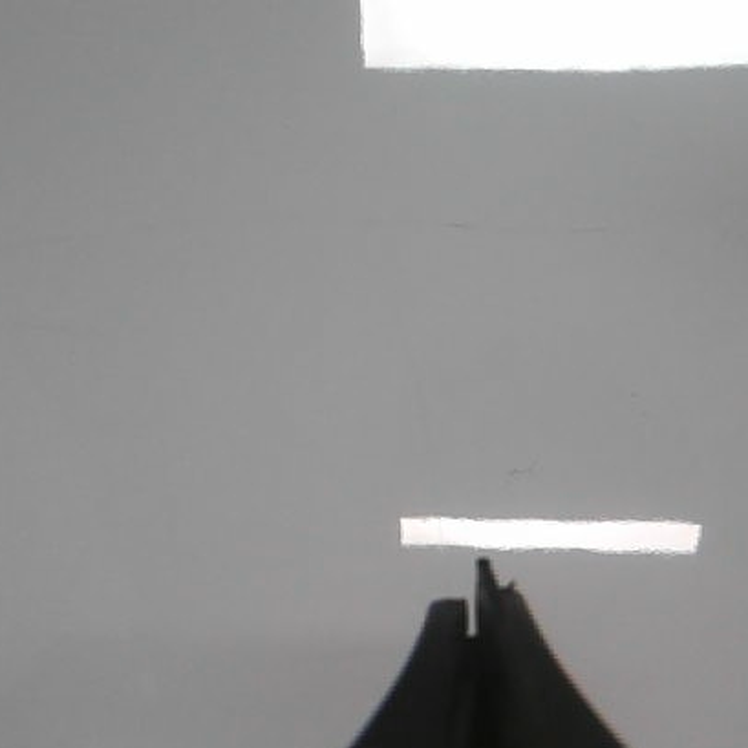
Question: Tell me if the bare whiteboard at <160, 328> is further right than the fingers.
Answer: no

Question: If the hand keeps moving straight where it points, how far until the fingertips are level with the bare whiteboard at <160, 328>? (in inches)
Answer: About 9.6 inches, forward only.

